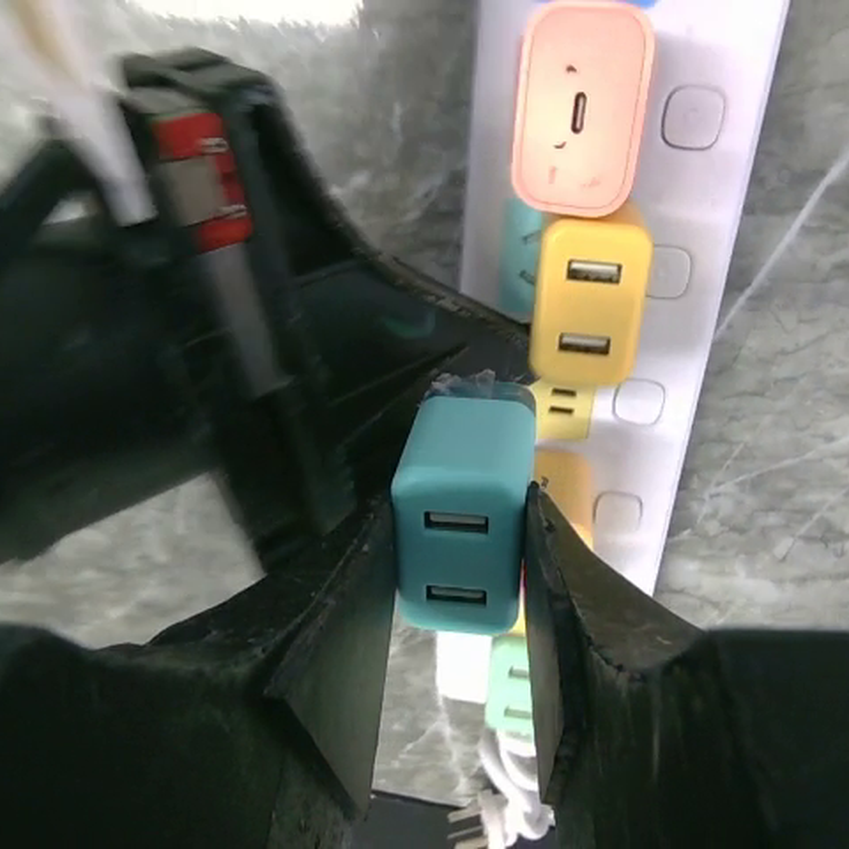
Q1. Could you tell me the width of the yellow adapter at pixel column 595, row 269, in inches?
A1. 1.0 in

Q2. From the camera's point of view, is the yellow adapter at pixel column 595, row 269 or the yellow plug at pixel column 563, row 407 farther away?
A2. the yellow plug

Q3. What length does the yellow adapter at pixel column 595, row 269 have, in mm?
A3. 40 mm

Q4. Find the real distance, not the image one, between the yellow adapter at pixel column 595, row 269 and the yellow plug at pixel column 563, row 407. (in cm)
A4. 7.1 cm

